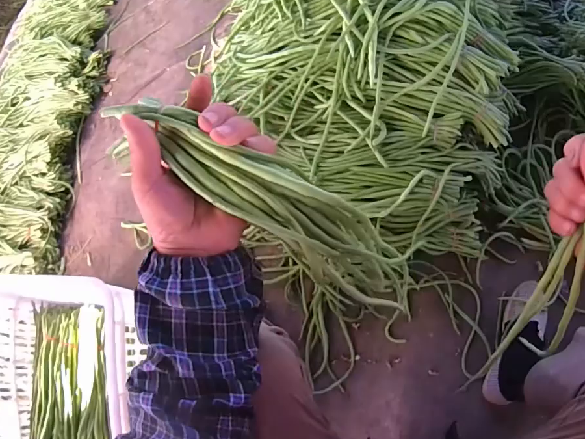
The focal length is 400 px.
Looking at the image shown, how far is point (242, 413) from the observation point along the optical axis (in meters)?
0.275

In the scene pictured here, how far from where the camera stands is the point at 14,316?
70.0cm

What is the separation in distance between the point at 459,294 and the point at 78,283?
2.704 feet

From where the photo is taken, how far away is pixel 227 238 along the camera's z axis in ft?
0.931

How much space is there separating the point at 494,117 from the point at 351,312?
0.431 meters

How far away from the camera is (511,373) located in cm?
56.8

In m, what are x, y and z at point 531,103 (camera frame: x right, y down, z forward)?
(0.553, -0.273, 0.788)

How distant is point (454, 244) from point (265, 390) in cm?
50.3

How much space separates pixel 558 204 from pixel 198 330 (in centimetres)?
29.1

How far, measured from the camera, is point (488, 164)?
646 mm

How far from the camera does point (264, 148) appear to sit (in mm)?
277

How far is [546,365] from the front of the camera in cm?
45.6

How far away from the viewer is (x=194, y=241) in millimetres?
275

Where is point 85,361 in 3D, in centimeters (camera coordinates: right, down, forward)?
(-39.5, 26.5, 65.1)

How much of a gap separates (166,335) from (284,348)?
128mm

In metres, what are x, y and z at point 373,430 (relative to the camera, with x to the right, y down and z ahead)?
(0.148, 0.404, 0.681)

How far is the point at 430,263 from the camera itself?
72.3cm

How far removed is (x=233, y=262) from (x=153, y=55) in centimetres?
103.5
